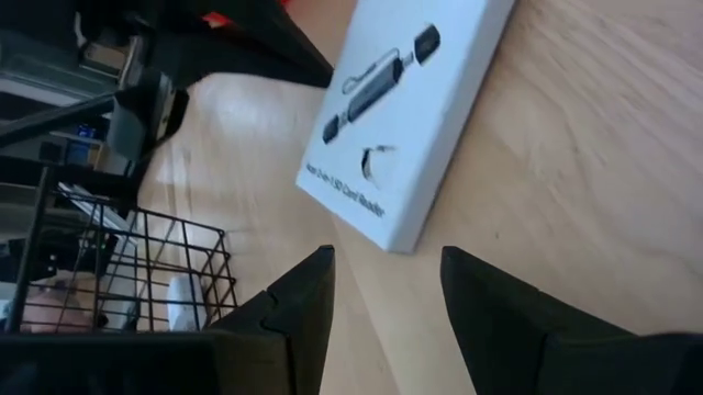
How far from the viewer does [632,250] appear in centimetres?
9.6

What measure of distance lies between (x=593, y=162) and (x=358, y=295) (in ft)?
0.371

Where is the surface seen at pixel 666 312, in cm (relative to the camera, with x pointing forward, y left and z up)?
(8.9, -7.9, -2.8)

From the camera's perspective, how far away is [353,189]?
164 mm

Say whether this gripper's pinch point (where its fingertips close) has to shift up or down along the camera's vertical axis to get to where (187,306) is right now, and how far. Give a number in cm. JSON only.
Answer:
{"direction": "down", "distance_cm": 7.1}

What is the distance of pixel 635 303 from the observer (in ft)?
0.308

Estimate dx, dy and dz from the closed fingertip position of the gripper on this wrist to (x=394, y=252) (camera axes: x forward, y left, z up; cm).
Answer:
(4.0, -0.7, -0.4)

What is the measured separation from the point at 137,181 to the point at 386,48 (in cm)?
59.5

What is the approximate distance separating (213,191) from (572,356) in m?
0.341

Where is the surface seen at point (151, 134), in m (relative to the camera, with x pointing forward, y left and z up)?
(0.193, 0.111, 0.036)

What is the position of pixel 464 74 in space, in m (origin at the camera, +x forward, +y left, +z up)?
(0.132, -0.041, 0.047)

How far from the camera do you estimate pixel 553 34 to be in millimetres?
121

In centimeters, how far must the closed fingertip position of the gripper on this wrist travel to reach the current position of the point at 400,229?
3.7

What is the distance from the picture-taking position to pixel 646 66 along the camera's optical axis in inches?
3.93

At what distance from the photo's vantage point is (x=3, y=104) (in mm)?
3744

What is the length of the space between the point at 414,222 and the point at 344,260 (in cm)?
5.4

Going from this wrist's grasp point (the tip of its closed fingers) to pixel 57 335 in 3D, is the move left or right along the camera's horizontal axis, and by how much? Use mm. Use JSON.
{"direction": "left", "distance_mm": 40}

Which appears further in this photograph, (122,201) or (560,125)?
(122,201)

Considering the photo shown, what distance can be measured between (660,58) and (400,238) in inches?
3.88

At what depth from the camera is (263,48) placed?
185 millimetres

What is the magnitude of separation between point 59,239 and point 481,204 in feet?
2.804

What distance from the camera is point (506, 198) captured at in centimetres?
12.5

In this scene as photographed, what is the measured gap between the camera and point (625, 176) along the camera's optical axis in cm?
10.0

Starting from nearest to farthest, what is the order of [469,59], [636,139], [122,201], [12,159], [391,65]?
[636,139], [469,59], [391,65], [12,159], [122,201]

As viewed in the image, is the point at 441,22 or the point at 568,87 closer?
the point at 568,87

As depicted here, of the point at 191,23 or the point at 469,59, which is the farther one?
the point at 191,23

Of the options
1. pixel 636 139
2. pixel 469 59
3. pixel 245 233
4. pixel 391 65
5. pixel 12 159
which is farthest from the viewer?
pixel 12 159
